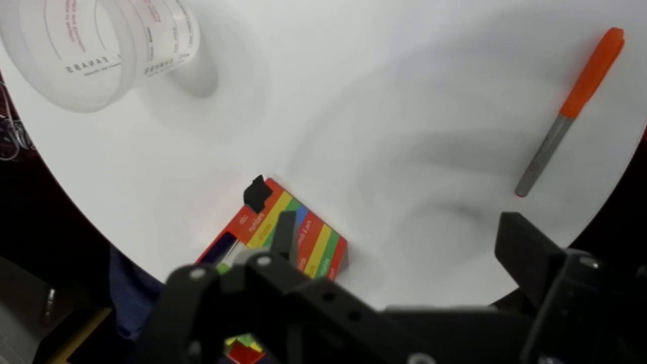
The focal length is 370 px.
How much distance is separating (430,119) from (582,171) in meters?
0.129

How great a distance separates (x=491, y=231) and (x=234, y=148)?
0.258 m

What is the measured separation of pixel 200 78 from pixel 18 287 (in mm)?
1215

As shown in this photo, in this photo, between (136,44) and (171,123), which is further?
(171,123)

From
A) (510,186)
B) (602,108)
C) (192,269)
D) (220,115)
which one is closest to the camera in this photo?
(192,269)

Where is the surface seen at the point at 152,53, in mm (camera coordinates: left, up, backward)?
(119, 88, -253)

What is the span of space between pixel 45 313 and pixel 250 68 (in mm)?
1276

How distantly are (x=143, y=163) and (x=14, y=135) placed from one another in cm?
129.2

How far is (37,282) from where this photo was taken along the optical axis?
1101 mm

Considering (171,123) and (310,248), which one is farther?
(171,123)

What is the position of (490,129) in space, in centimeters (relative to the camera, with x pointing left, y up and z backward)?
(-13.3, 4.4, -30.4)

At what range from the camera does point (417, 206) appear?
35.1 cm

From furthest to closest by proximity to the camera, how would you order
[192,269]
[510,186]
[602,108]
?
[510,186]
[602,108]
[192,269]

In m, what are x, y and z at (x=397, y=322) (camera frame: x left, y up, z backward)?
(-0.017, -0.034, -0.090)

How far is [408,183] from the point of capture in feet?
1.122

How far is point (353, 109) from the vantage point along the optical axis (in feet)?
1.053

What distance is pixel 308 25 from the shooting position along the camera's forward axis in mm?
299

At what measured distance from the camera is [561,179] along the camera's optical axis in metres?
0.310

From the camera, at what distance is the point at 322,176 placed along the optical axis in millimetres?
358

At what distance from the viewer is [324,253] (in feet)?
1.149

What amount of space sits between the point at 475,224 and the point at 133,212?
0.378m

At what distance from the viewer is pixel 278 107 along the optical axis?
336mm
